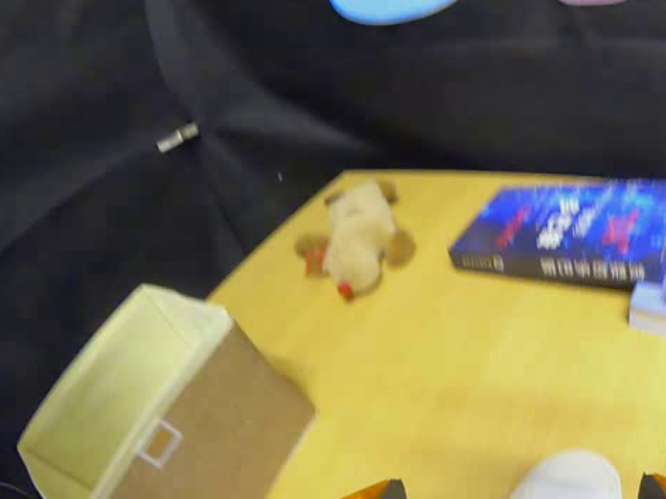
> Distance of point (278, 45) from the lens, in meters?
Around 0.931 meters.
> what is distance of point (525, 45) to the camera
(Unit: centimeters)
Estimated at 61.9 centimeters.
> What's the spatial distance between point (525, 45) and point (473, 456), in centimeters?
It's about 65.8 centimeters.
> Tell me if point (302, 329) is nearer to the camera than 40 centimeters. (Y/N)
N
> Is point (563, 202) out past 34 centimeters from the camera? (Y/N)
Y
